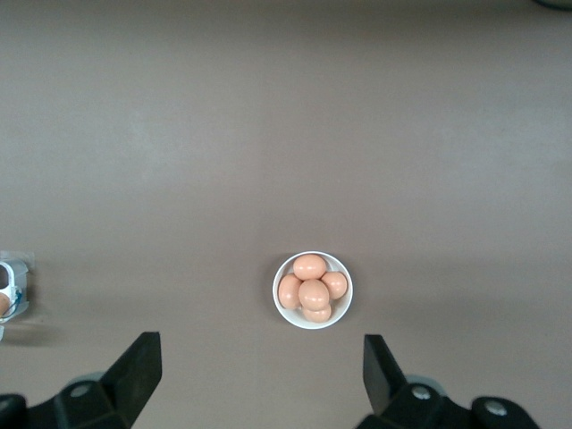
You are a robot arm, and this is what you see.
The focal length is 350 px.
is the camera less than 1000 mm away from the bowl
Yes.

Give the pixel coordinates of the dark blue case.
The camera can't see the dark blue case from here.

